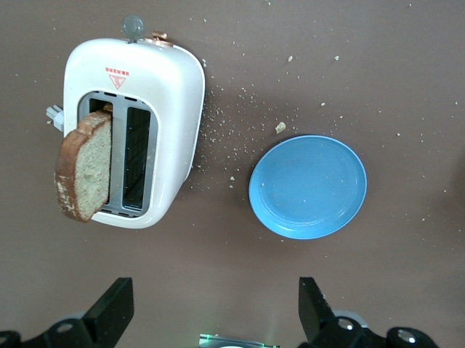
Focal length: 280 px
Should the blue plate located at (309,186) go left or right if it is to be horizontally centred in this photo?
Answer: Left
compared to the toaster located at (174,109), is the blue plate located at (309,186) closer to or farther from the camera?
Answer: Farther
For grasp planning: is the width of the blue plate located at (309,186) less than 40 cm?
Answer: Yes
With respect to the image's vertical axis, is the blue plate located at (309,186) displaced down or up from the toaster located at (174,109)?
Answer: Down
